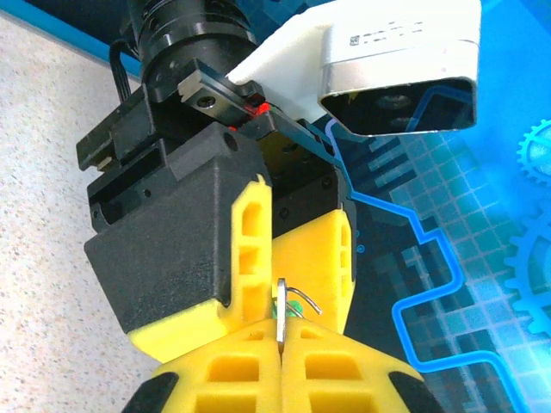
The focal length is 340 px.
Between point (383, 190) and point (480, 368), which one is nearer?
point (480, 368)

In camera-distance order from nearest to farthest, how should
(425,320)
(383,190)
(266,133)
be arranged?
(266,133), (425,320), (383,190)

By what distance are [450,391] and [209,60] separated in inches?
26.13

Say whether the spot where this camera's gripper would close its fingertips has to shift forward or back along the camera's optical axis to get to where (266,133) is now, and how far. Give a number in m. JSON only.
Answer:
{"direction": "forward", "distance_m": 0.022}

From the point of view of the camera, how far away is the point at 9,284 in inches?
14.12

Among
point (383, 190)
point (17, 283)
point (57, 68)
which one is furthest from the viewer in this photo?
point (383, 190)

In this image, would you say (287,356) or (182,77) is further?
(182,77)

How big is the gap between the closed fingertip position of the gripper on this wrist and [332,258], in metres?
0.06

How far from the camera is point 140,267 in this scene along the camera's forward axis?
94 mm

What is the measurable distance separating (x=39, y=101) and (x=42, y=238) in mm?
215

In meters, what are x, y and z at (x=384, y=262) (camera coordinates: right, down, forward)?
(0.224, 0.110, 0.700)

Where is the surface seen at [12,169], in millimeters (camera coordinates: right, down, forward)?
(-328, -50, 414)

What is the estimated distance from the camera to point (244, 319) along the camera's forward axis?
91 mm

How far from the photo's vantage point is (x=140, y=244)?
0.10m

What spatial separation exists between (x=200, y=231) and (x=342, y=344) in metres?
0.04

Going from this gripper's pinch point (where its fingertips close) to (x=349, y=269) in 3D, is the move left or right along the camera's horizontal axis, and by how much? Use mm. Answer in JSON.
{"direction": "right", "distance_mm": 32}

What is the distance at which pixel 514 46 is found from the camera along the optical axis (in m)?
0.62

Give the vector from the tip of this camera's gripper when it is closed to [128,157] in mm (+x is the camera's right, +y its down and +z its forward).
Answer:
(-49, -52, 15)

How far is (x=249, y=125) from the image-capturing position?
118mm

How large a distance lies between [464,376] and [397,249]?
0.25 metres

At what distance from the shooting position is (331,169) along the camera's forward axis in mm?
154

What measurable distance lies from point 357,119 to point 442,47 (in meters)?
0.04

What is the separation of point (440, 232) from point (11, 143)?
0.70 m

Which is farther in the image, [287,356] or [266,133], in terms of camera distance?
[266,133]

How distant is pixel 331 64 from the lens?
0.10m

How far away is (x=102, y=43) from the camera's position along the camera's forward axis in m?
0.65

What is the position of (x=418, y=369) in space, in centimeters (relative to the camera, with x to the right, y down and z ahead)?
(26.2, 29.4, 61.5)
